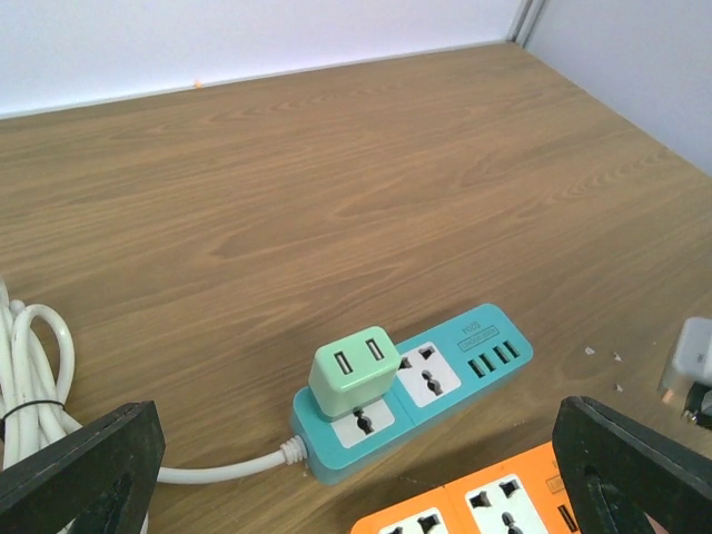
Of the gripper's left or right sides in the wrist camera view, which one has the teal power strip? right
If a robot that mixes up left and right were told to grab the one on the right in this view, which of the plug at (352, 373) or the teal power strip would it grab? the plug
